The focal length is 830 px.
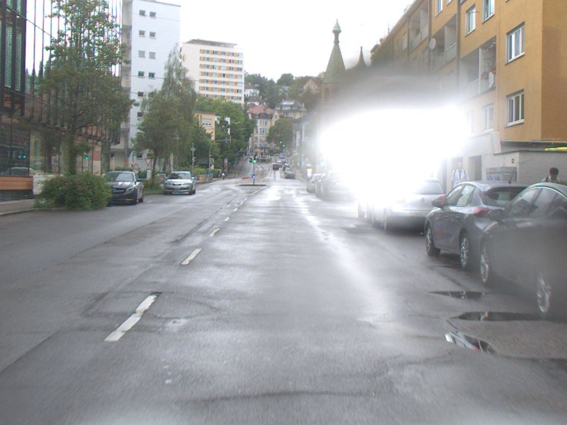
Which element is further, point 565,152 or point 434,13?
point 434,13

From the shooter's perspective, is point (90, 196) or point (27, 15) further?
point (27, 15)

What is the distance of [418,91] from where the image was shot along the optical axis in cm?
6690

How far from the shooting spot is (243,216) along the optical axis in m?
24.9

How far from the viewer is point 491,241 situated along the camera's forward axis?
11.8 meters

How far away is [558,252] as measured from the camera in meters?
8.74

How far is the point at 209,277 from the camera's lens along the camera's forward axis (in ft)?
37.9

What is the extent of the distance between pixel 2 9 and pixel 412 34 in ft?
133

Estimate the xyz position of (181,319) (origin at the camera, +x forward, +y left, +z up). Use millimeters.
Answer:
(8573, 1042, -1038)

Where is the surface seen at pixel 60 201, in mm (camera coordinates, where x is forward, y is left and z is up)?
(31335, 8317, 390)

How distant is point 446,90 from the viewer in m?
52.7

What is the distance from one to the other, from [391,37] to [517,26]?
39.6 metres

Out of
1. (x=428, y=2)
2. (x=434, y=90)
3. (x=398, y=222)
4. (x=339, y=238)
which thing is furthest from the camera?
(x=428, y=2)

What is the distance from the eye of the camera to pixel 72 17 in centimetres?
3240

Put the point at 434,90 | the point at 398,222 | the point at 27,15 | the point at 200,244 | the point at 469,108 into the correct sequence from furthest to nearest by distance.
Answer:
the point at 434,90, the point at 469,108, the point at 27,15, the point at 398,222, the point at 200,244

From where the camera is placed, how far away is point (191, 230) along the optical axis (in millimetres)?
19512

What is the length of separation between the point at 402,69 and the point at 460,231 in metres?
58.9

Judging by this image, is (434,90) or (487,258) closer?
(487,258)

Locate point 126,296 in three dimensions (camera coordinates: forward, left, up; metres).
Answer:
(9.77, 1.83, -0.92)

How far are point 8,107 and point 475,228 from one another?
87.3 ft

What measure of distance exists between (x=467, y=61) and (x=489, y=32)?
6566mm

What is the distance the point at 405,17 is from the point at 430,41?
41.6 ft

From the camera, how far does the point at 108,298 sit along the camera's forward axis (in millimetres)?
9606
